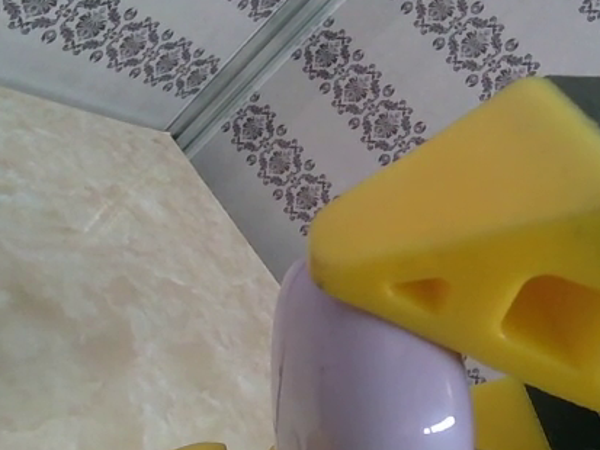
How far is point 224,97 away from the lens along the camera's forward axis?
756 millimetres

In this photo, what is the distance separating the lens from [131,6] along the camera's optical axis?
1.892ft

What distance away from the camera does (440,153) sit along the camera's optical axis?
0.07 metres

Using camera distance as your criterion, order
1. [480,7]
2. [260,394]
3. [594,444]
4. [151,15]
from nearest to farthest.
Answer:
1. [594,444]
2. [260,394]
3. [151,15]
4. [480,7]

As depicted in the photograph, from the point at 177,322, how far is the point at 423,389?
41.2cm

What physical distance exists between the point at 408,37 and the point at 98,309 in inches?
18.97

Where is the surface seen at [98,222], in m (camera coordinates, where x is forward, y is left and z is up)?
(0.471, 0.163, 0.001)

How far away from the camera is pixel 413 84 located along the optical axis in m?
0.68

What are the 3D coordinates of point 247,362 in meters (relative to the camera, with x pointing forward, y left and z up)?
(0.491, 0.045, -0.119)

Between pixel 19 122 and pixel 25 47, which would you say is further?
pixel 25 47

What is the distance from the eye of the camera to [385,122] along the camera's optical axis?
0.69 metres

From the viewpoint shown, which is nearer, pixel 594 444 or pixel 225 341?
pixel 594 444

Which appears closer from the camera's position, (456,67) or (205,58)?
(456,67)

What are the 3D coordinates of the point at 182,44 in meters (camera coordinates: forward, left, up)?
(0.665, 0.132, 0.203)

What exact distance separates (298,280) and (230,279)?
508 mm

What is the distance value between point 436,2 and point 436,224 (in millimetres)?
677

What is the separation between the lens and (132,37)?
2.005 feet

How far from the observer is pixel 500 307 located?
0.194 feet

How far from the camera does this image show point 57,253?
1.329ft

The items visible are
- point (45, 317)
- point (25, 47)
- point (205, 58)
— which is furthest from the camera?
point (205, 58)

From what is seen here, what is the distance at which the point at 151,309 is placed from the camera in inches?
17.36

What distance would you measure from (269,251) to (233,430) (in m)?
0.35

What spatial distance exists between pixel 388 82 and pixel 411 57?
0.127ft
